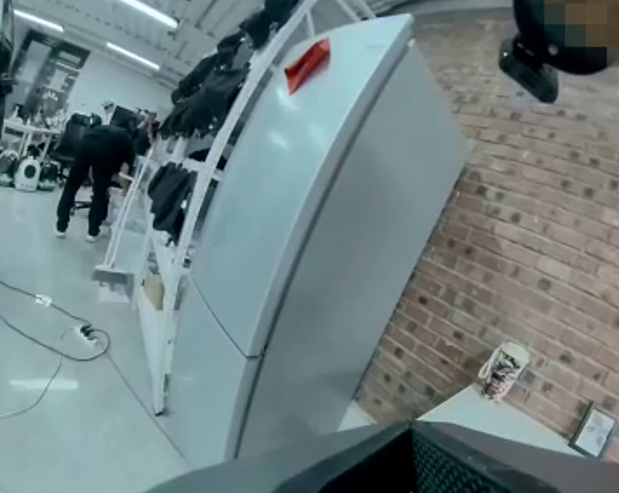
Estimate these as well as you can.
[request] Report the depth value at point column 618, row 283.
[reply] Close to 15.6 inches.
[request] Verify: point column 291, row 257 has smaller depth from the camera than point column 452, row 351. (Y/N)
[reply] Y
[request] Looking at this photo, what's the depth of point column 452, row 349?
[reply] I'd estimate 29.2 inches.
